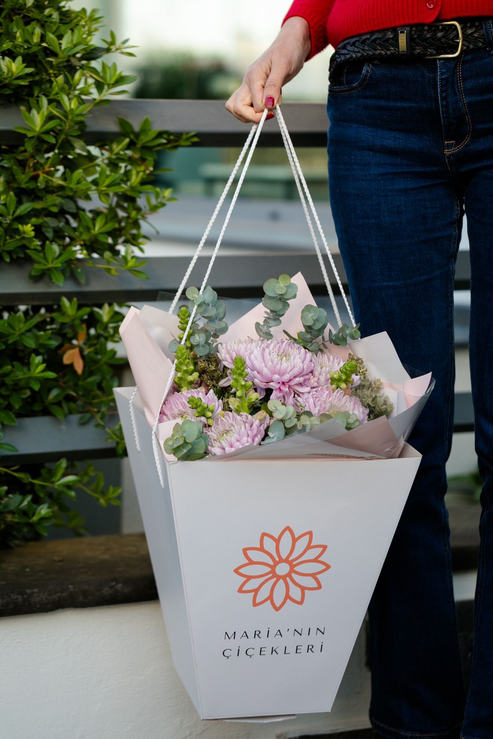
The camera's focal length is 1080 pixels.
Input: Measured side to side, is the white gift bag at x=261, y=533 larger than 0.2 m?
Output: Yes
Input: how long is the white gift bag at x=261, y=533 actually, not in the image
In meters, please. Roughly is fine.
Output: 0.7
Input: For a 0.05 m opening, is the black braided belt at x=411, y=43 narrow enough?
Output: Yes
